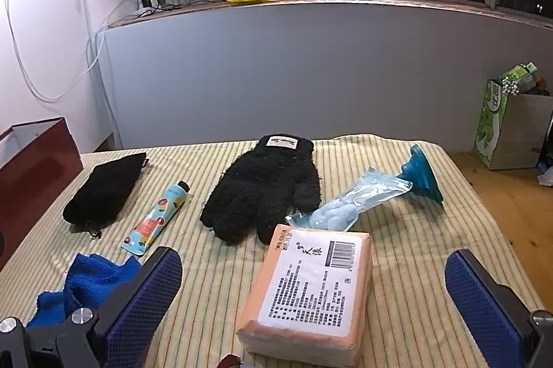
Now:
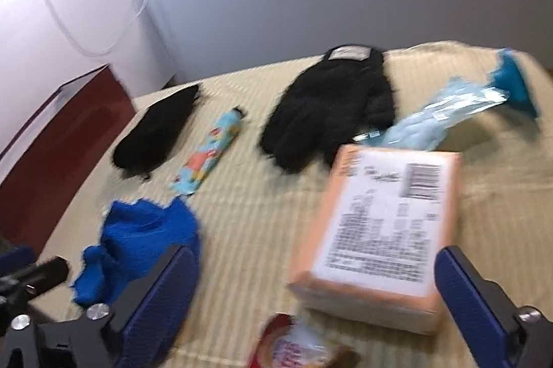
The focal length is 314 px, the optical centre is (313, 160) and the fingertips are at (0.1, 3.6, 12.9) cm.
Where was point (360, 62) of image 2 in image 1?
[291, 150]
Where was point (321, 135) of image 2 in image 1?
[256, 215]
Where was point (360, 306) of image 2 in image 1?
[296, 346]
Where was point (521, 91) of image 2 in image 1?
[427, 180]
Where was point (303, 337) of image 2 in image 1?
out of view
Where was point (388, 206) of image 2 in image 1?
[314, 273]
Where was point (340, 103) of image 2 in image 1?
[273, 187]
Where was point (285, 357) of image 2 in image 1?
out of view
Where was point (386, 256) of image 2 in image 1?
[315, 309]
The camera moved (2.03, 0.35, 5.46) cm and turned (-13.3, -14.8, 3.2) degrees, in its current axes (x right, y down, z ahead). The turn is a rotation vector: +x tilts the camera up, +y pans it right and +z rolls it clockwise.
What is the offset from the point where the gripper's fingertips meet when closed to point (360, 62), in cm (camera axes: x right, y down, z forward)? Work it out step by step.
In image 1: (291, 150)
Lens distortion: too large to triangulate
Estimated depth ≈ 34.4 cm
Right of the camera ≈ 5.4 cm
Down from the camera ≈ -11.2 cm
From the fingertips = (right, down, depth) - fingertips = (5.4, -11.2, 34.4) - (0.1, 3.6, 12.9) = (5.3, -14.8, 21.5) cm
Is that point where the fingertips would close? no
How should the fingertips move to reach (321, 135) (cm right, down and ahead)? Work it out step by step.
In image 1: (256, 215)
Lens distortion: small
With the camera's turn undone = (256, 215) rotated by (13.3, 14.8, -3.2) degrees = (339, 142)
Disparity in x = 339 - 321 = 18 px
Pixels from centre = 339 - 313 = 26 px
Depth = (focal length × move right - pixels from centre × move ahead) / disparity = (314 × 2.03 - 26 × 5.46) / 18 = (637.42 - 141.96) / 18 = 495.46 / 18 = 27.5 cm
Right of the camera = (x - centre x) × depth / focal length = (321 - 313) × 27.5 / 314 = 0.7 cm
Down from the camera = (y - centre y) × depth / focal length = (135 - 160) × 27.5 / 314 = -2.2 cm
From the fingertips = (right, down, depth) - fingertips = (0.7, -2.2, 27.5) - (0.1, 3.6, 12.9) = (0.6, -5.8, 14.6) cm
Is that point where the fingertips would close? no
